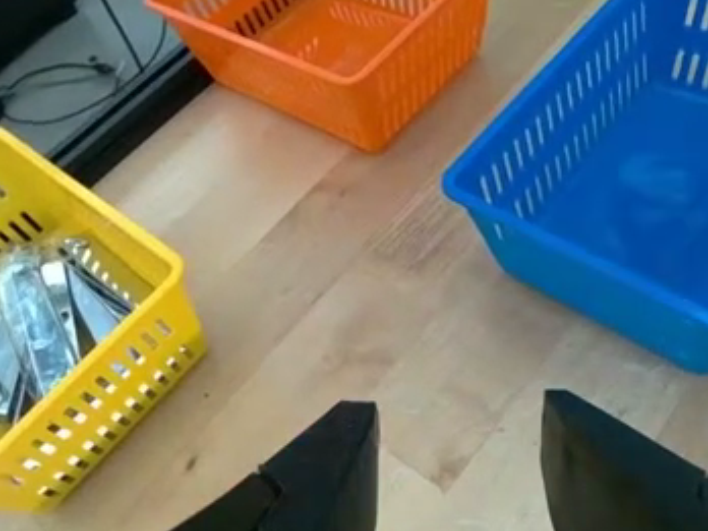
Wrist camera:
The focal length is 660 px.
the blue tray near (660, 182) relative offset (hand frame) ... right: 3.9 inches, up: 0.3 inches, forward: 7.0 inches
